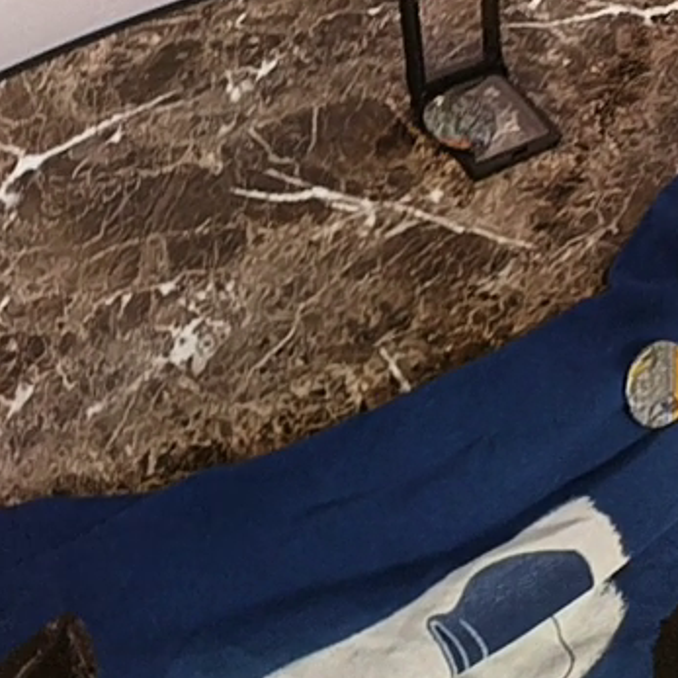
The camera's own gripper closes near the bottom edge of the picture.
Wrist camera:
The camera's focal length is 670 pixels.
Input: How far is the round gold-grey brooch at pixel [663, 368] from my fingertips? Roughly is fine.
Output: around 10 inches
